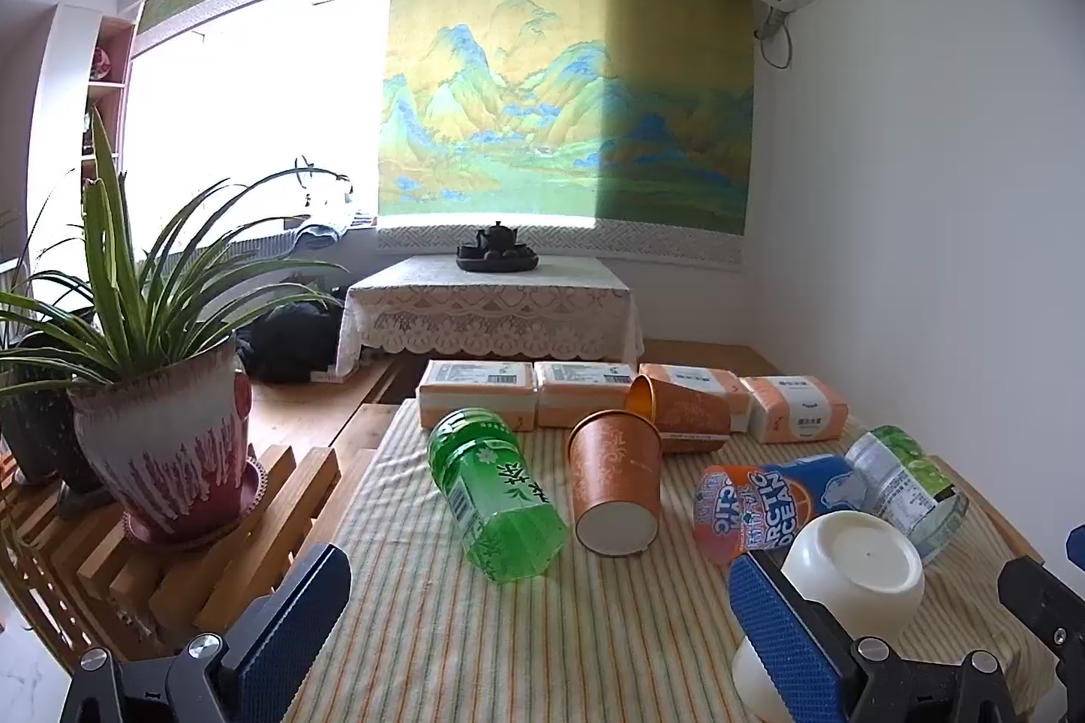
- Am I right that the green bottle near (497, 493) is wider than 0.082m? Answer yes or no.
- no
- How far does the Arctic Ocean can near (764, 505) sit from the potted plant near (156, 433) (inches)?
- 16in
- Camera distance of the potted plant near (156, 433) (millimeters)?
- 225mm
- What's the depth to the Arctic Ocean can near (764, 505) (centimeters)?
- 26cm
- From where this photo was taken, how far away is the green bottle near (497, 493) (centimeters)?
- 26cm
